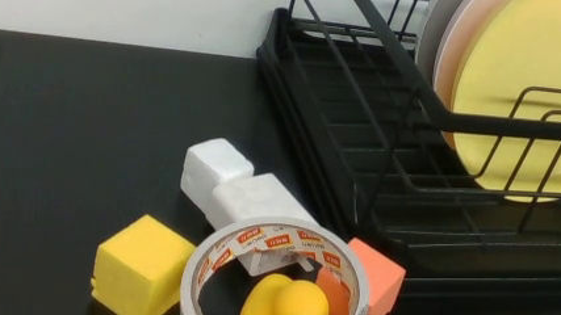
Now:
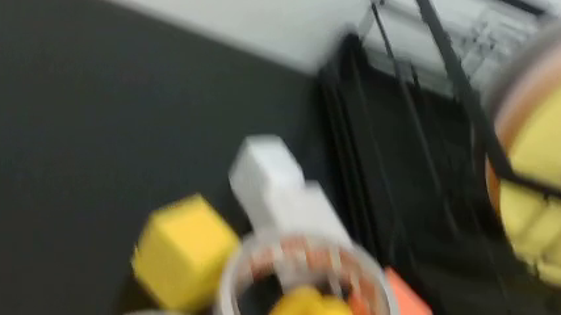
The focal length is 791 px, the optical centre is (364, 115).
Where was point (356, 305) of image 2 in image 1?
[325, 279]
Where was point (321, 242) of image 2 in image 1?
[277, 227]
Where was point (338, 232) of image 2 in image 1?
[296, 212]
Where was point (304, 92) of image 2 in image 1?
[247, 78]
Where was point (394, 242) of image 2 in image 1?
[356, 206]
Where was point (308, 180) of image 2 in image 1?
[257, 170]
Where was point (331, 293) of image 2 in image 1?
[303, 272]
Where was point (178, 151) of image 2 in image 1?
[123, 169]
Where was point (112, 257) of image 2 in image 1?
[72, 290]
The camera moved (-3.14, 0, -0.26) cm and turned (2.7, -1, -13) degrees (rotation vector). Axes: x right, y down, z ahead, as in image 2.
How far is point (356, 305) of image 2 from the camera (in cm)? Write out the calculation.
In image 1: (325, 279)
Lens distortion: small
Without the rotation = (325, 279) rotated by (-2.7, 1, 13) degrees = (298, 306)
Parallax in x = 298 − 356 = -58 px
Pixels from centre = 298 − 364 = -66 px
Depth = (focal length × move right − pixels from centre × move ahead) / parallax = (791 × (-3.14) − (-66) × (-0.26)) / (-58) = (-2483.74 − 17.16) / (-58) = -2500.9 / (-58) = 43.1 cm
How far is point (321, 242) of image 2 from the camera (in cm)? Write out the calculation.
In image 1: (277, 227)
Lens distortion: small
Without the rotation = (277, 227) rotated by (-2.7, 1, 13) degrees = (263, 244)
Parallax in x = 263 − 321 = -58 px
Pixels from centre = 263 − 364 = -101 px
Depth = (focal length × move right − pixels from centre × move ahead) / parallax = (791 × (-3.14) − (-101) × (-0.26)) / (-58) = (-2483.74 − 26.26) / (-58) = -2510 / (-58) = 43.3 cm
